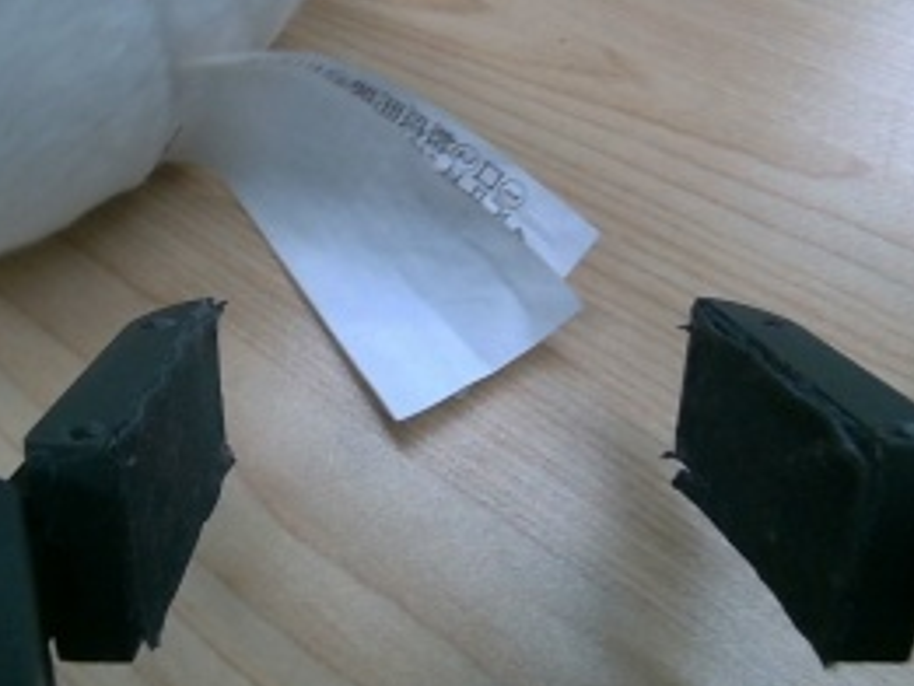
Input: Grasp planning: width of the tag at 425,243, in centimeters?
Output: About 4.0 cm.
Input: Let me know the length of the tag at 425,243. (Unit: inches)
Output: I'd say 2.7 in.
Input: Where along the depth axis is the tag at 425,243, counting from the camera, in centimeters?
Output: The depth is 13.4 cm.
